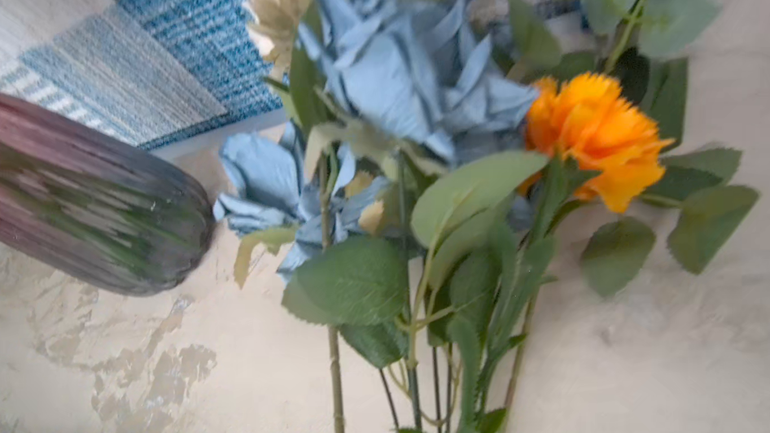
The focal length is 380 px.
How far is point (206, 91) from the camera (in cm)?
35.5
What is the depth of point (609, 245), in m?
0.19
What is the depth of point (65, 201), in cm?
23.8
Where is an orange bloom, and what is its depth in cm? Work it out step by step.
Pixel: (587, 126)
Edges: (541, 79), (643, 190)
Size in pixels = √((643 − 541)² + (190 − 79)²) = 151 px
Actual size ≈ 6.2 cm
Depth = focal length × actual size ÷ size in pixels = 380 × 6.2 ÷ 151 = 15.6 cm
